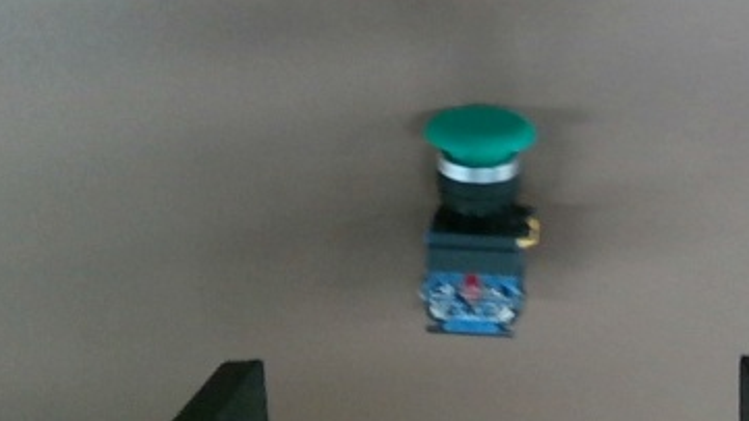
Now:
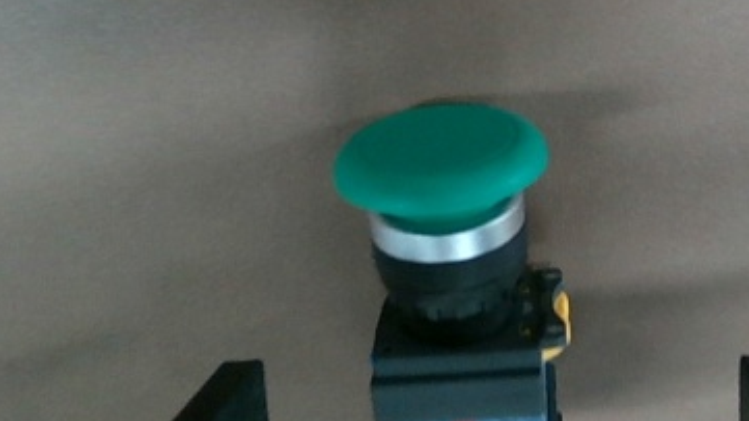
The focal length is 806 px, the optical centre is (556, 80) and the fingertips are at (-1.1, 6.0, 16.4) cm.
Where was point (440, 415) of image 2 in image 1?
[460, 269]
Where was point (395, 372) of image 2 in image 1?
[438, 241]
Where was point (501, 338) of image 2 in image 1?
[499, 230]
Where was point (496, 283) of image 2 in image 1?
[501, 199]
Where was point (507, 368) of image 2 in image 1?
[500, 247]
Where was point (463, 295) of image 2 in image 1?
[482, 203]
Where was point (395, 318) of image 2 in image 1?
[443, 210]
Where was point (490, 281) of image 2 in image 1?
[498, 197]
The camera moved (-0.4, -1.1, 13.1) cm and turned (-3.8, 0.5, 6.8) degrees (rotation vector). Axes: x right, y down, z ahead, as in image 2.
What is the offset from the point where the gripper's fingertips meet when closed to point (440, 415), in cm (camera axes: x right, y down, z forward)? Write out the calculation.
Match in image 1: (460, 269)
Lens distortion: small
With the camera's turn undone = (460, 269) rotated by (3.8, -0.5, -6.8) degrees = (474, 224)
Disparity in y = 224 - 415 = -191 px
Pixels from centre = 224 - 80 = 144 px
Depth = (focal length * move down - pixels from centre * move ahead) / disparity = (806 * (-1.1) - 144 * 13.1) / (-191) = (-886.6 - 1886.4) / (-191) = -2773 / (-191) = 14.5 cm
Right of the camera = (x - centre x) * depth / focal length = (440 - 556) * 14.5 / 806 = -2.1 cm
Down from the camera = (y - centre y) * depth / focal length = (415 - 80) * 14.5 / 806 = 6.0 cm
From the fingertips = (right, down, depth) - fingertips = (-2.1, 6.0, 14.5) - (-1.1, 6.0, 16.4) = (-1.0, 0.0, -1.9) cm
If I closed now, would that point be between the fingertips? yes
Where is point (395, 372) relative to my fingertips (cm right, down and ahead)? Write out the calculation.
Match in image 1: (438, 241)
Lens distortion: small
With the camera's turn undone = (438, 241) rotated by (3.8, -0.5, -6.8) degrees = (449, 199)
Disparity in y = 199 - 372 = -173 px
Pixels from centre = 199 - 80 = 119 px
Depth = (focal length * move down - pixels from centre * move ahead) / disparity = (806 * (-1.1) - 119 * 13.1) / (-173) = (-886.6 - 1558.9) / (-173) = -2445.5 / (-173) = 14.1 cm
Right of the camera = (x - centre x) * depth / focal length = (395 - 556) * 14.1 / 806 = -2.8 cm
Down from the camera = (y - centre y) * depth / focal length = (372 - 80) * 14.1 / 806 = 5.1 cm
From the fingertips = (right, down, depth) - fingertips = (-2.8, 5.1, 14.1) - (-1.1, 6.0, 16.4) = (-1.7, -0.9, -2.3) cm
If I closed now, would that point be between the fingertips? maybe
